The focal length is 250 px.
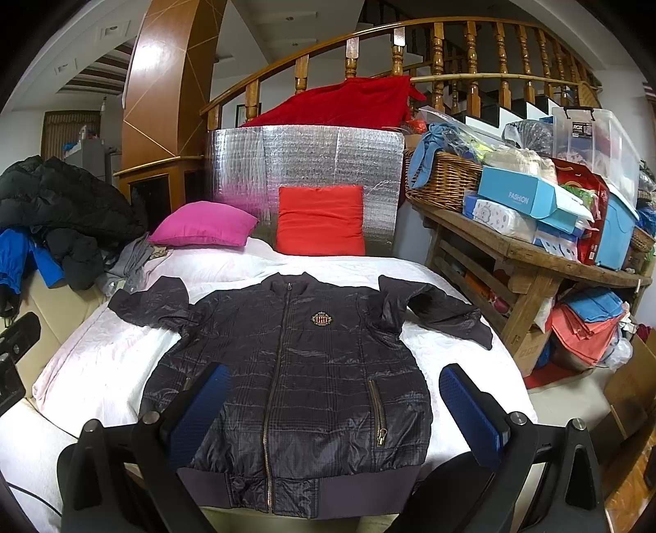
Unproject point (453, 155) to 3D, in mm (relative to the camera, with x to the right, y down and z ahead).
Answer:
(445, -469, 748)

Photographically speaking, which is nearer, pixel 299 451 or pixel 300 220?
pixel 299 451

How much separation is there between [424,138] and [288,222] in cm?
70.0

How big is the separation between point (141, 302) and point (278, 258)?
1.803 ft

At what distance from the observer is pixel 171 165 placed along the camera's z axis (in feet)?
2.975

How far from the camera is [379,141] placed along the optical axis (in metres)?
1.068

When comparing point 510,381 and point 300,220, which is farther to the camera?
point 300,220

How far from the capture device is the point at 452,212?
808mm

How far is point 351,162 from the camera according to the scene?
1.138 m

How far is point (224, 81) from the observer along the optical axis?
2533 mm

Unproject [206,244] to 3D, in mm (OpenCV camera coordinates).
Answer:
(-484, -155, 886)

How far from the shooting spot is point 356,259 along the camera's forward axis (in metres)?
1.051

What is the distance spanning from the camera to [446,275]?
1230 millimetres

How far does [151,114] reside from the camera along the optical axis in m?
0.806

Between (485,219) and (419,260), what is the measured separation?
71.4 centimetres

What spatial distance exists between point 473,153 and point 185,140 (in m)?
1.333

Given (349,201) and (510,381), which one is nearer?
(510,381)

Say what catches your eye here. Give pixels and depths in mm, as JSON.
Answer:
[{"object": "cluttered wooden table", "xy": [529, 254], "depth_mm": 528}]
